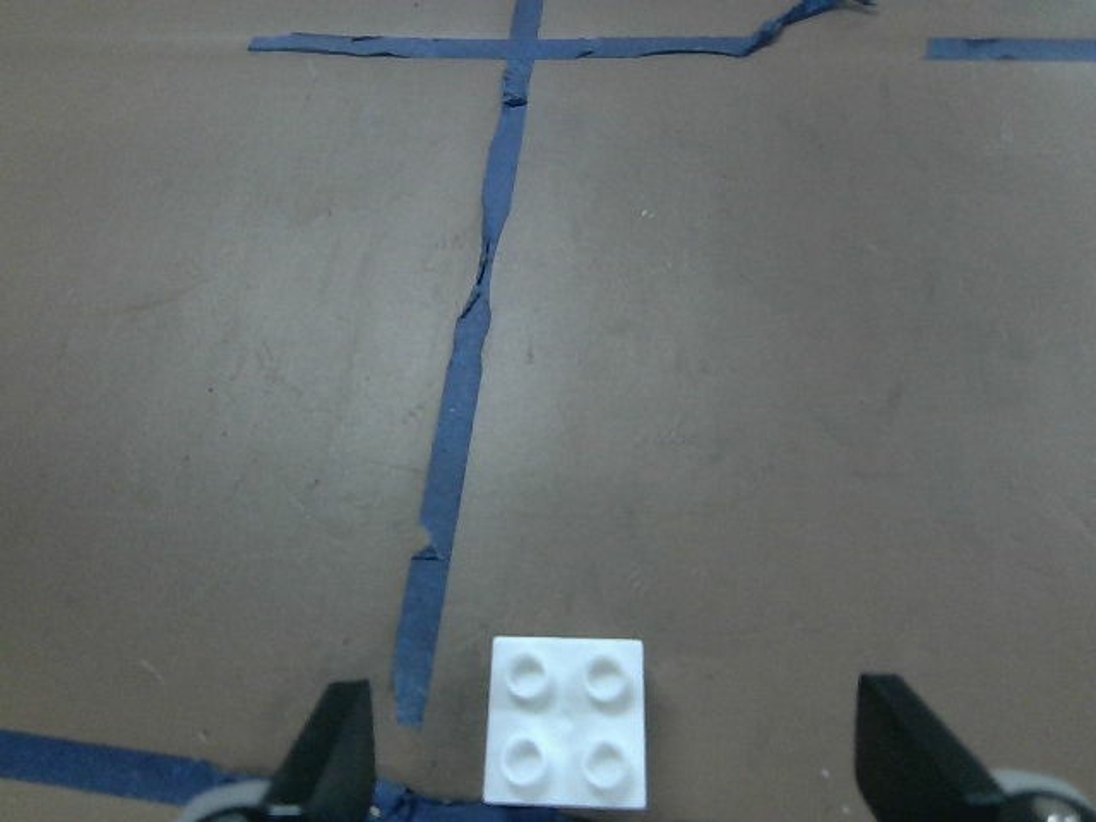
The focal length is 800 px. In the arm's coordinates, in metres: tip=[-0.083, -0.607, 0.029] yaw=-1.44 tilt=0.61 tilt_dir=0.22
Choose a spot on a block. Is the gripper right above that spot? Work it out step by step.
Block: pixel (565, 709)
Going straight down, the gripper lands at: (610, 698)
Gap right in the picture ≈ -0.008 m
Gap up in the picture ≈ -0.002 m
Picture right, in the arm's axes = (cos(yaw), sin(yaw)) = (cos(-1.44), sin(-1.44)) = (0.130, -0.991)
Picture up, in the arm's axes = (-sin(yaw), cos(yaw)) = (0.991, 0.130)
Move = gap right × picture right + gap up × picture up = -0.008 × (0.130, -0.991) + (-0.002) × (0.991, 0.130) = (-0.003, 0.008) m
Target = tip + move = (-0.083, -0.607) + (-0.003, 0.008) = (-0.086, -0.599) m
Distance to move = √((-0.003)² + 0.008²) = 0.009 m
Lined up (within 0.02 m)? 0.009 < 0.02, so yes
